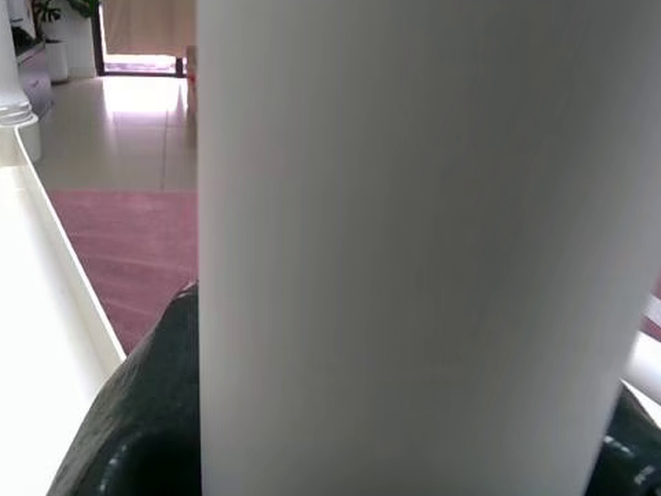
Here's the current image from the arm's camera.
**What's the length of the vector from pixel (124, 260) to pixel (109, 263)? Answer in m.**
0.009 metres

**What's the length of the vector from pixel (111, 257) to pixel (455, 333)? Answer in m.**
0.306 metres

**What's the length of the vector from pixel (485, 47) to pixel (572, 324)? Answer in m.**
0.027 metres

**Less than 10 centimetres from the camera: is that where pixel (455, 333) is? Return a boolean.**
true

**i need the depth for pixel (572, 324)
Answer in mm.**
54 millimetres

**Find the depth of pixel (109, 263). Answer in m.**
0.316 metres

